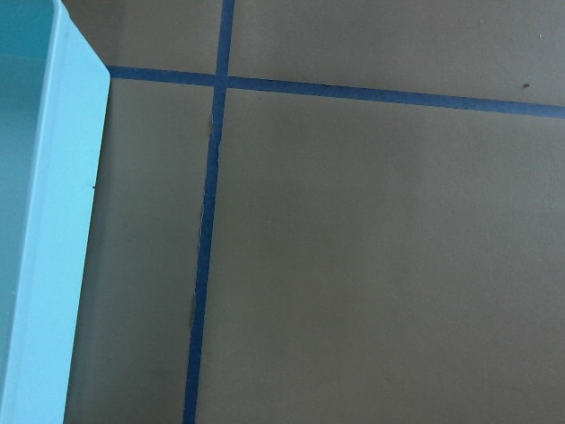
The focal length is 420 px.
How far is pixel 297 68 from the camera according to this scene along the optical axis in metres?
0.352

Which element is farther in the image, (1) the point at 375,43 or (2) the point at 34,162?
(1) the point at 375,43

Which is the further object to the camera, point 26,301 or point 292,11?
point 292,11

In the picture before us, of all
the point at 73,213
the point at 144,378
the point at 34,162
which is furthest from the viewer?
the point at 144,378

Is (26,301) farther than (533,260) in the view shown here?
No

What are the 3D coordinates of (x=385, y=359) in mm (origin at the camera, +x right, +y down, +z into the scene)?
(86, 122, 344)

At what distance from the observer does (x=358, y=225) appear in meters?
0.348

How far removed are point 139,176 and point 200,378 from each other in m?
0.174

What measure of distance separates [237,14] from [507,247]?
30.3cm

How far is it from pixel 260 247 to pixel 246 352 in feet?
0.285

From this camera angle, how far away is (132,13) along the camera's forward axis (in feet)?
1.153

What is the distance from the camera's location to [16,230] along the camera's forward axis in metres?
0.339

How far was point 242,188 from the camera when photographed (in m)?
0.348

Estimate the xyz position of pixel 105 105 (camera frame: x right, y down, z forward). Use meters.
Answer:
(-0.147, -0.088, 0.345)

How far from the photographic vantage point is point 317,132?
35.0cm

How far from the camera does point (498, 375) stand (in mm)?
345

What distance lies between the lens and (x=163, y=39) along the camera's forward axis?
35.1 cm

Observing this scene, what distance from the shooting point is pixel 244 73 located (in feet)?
1.153

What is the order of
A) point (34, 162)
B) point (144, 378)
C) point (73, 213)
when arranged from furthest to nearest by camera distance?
point (144, 378)
point (73, 213)
point (34, 162)

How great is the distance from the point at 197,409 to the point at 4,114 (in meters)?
0.290

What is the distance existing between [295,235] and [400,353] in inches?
5.15

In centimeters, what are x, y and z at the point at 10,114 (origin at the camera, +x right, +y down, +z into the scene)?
(-22.5, -8.1, 34.3)

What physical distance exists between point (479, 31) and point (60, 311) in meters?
0.405
